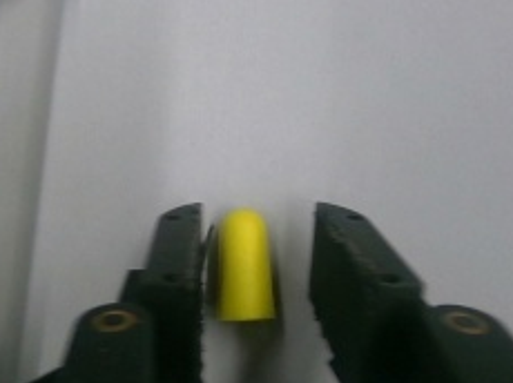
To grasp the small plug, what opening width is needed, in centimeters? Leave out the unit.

1.1

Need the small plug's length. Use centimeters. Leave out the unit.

2.5

